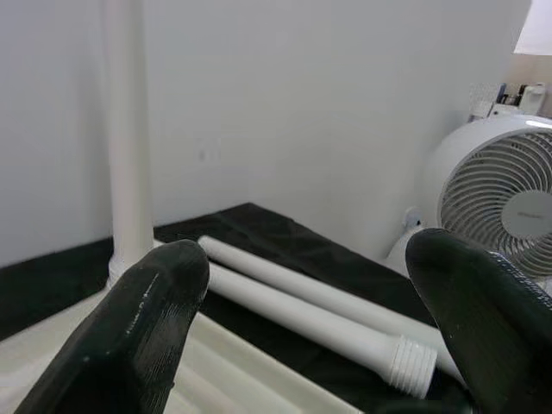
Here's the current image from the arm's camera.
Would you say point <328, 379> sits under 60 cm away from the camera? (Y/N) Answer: Y.
